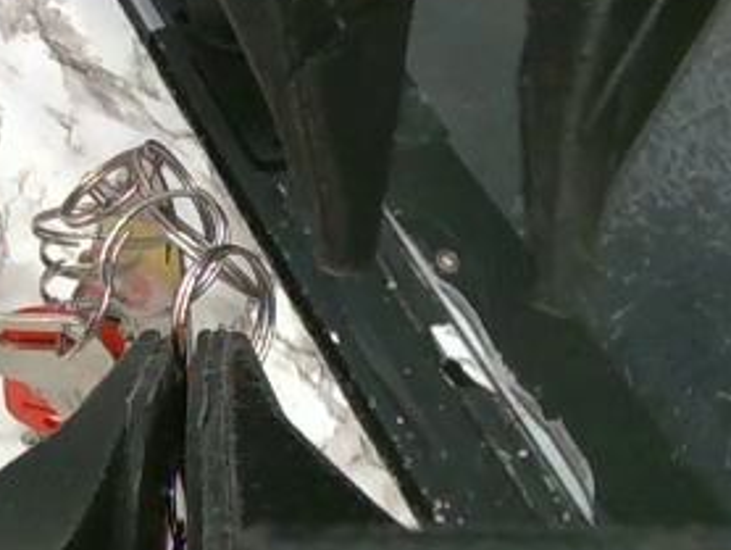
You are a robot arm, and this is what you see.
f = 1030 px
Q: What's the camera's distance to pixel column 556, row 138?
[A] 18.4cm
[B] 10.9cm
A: A
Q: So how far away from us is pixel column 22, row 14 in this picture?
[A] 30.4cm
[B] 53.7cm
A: B
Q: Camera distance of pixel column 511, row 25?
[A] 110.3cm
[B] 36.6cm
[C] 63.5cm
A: C
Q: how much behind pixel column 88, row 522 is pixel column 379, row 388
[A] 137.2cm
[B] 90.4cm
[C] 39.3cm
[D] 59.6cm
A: C
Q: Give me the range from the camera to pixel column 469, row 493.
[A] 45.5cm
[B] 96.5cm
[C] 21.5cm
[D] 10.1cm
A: A
